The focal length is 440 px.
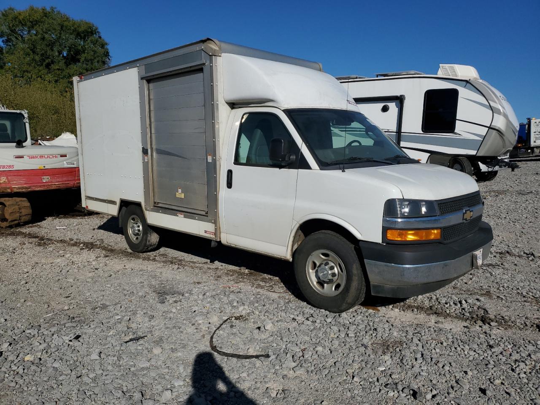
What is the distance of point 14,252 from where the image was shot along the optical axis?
7730 mm

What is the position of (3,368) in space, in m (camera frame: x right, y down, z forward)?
(-2.26, 1.41, 3.77)

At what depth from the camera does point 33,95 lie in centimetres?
2561

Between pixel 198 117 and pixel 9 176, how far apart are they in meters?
5.95

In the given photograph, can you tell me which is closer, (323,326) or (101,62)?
(323,326)

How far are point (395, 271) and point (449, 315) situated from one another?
43.1 inches

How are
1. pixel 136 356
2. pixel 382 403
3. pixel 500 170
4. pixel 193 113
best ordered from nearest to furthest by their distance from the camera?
1. pixel 382 403
2. pixel 136 356
3. pixel 193 113
4. pixel 500 170

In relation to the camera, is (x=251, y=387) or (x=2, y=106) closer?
(x=251, y=387)

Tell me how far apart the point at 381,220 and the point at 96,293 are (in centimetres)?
361

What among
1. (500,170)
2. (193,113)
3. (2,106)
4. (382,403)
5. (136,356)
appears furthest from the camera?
(500,170)

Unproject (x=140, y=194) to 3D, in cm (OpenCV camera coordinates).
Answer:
(-202, -12, 691)

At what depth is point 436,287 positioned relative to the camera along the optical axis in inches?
172

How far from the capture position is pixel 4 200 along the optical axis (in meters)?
9.70

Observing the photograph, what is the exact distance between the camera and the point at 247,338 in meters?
4.25

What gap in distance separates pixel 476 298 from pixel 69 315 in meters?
4.54

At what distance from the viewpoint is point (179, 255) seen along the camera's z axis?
24.0ft

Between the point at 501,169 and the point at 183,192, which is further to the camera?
the point at 501,169

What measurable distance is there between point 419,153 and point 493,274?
772 centimetres

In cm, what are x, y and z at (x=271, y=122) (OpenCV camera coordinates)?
(1, -93, 520)

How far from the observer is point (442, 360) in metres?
3.78

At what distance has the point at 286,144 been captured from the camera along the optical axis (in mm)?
4766

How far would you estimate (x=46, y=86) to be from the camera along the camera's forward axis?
31.6 meters

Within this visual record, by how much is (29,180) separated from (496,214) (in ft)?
33.3
